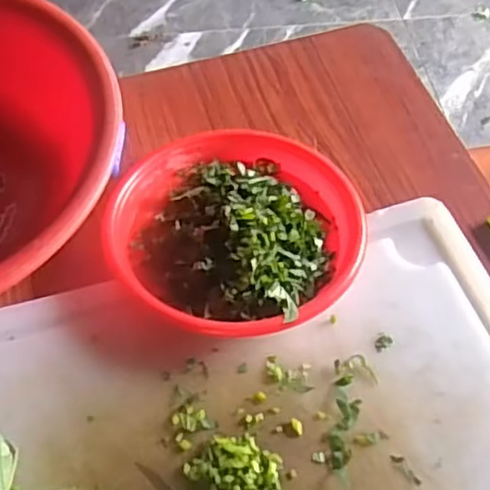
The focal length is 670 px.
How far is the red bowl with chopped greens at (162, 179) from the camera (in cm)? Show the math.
Opposite edges: (101, 233), (366, 233)
Actual size ≈ 20.9 cm
Size in the image = 366 - 101 = 265 px
Distance = focal length * actual size / size in the image = 670 * 20.9 / 265 = 52.8 cm
